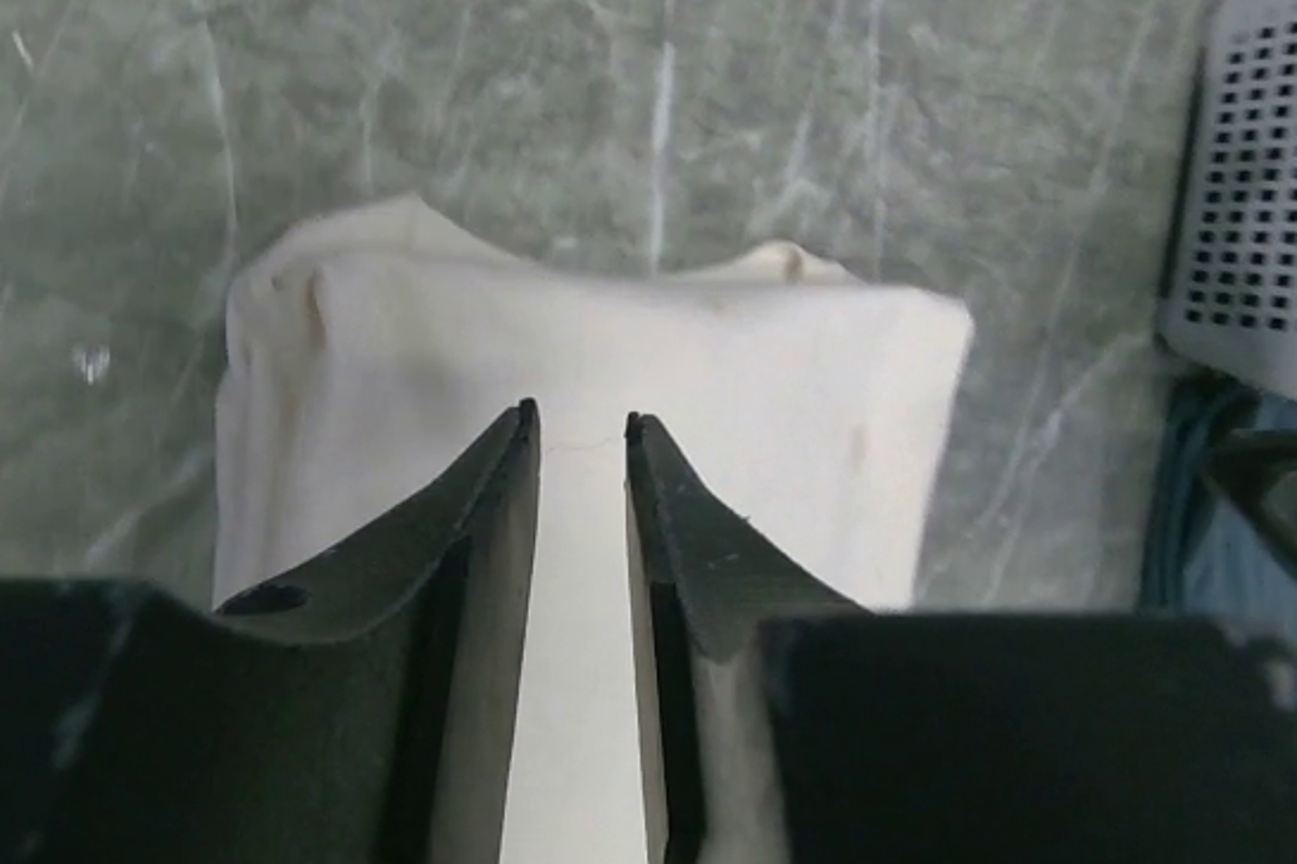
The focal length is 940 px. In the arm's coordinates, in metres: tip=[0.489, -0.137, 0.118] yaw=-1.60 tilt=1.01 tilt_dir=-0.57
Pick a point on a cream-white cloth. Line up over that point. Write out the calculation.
Cream-white cloth: pixel (386, 332)
Where the gripper would land: (366, 375)
Gap right in the image ≈ 0.005 m
Gap up in the image ≈ 0.010 m
Image right, in the arm's axes = (cos(yaw), sin(yaw)) = (cos(-1.60), sin(-1.60)) = (-0.029, -1.000)
Image up, in the arm's axes = (-sin(yaw), cos(yaw)) = (1.000, -0.029)
Move = gap right × image right + gap up × image up = 0.005 × (-0.029, -1.000) + 0.010 × (1.000, -0.029) = (0.010, -0.005) m
New position = tip + move = (0.489, -0.137) + (0.010, -0.005) = (0.499, -0.142) m
Distance to move = √(0.010² + (-0.005)²) = 0.011 m
Already lined up (within 0.02 m)? 0.011 < 0.02, so yes
